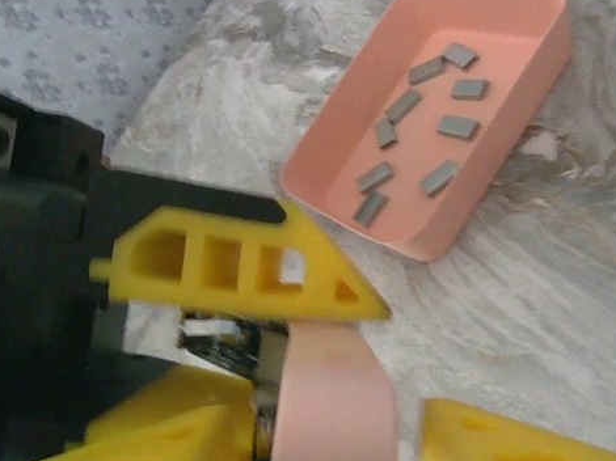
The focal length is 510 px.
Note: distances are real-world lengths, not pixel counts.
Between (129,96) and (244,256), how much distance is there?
0.683 meters

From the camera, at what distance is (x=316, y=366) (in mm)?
85

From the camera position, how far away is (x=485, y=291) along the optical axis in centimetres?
27.8

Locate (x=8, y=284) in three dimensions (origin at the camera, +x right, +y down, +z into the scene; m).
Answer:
(-0.059, 0.011, 0.102)

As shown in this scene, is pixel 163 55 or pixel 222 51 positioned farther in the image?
pixel 163 55

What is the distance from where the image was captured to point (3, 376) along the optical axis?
10.4 cm

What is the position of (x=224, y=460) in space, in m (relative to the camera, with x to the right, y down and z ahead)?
(-0.014, 0.039, 0.086)

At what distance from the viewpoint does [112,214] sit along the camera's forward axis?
0.100 metres

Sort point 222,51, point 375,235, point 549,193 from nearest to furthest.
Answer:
point 549,193
point 375,235
point 222,51

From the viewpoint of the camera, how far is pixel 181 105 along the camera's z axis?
23.72 inches

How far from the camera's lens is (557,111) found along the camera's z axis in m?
0.298

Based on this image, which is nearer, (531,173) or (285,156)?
(531,173)

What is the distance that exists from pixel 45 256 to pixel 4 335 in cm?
2.1

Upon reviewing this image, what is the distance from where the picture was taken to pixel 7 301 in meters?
0.103

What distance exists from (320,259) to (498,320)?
0.619 ft

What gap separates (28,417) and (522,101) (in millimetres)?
277

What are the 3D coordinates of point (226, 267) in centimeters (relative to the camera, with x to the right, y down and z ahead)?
(-1.8, 0.8, 11.1)

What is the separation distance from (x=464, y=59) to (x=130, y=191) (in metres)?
0.310

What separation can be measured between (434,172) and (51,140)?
0.818ft

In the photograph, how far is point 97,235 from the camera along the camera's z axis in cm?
9.9

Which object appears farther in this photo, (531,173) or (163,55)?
(163,55)

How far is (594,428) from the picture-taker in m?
0.220

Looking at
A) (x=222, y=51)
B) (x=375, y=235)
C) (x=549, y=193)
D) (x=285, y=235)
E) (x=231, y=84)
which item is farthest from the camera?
(x=222, y=51)
